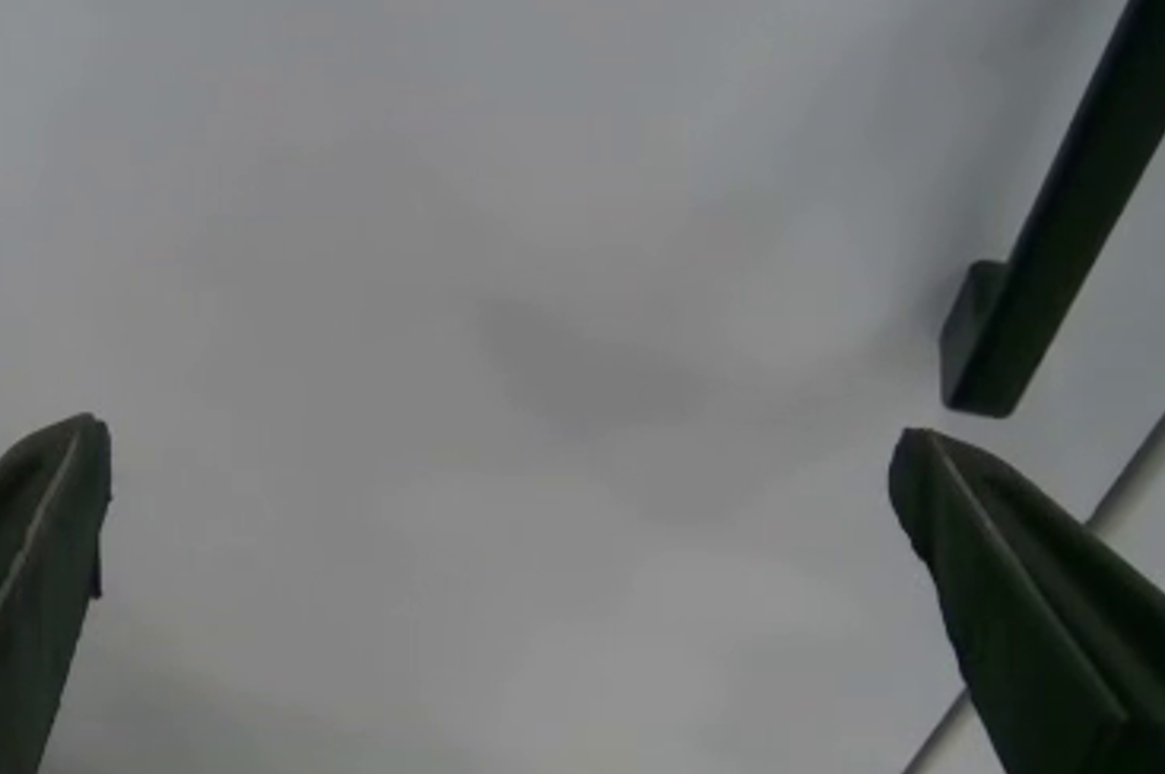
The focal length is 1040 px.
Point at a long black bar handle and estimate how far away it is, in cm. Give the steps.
Location: (1099, 147)
Endpoints: (1066, 133), (1142, 174)
Span in pixels = sqrt((1142 - 1066)**2 + (174 - 133)**2) = 86 px
Real span ~ 1.2 cm
Distance = focal length * real span / span in pixels = 1040 * 1.2 / 86 = 14.5 cm
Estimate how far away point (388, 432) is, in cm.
28.6
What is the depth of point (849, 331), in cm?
21.2
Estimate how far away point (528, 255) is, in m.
0.23
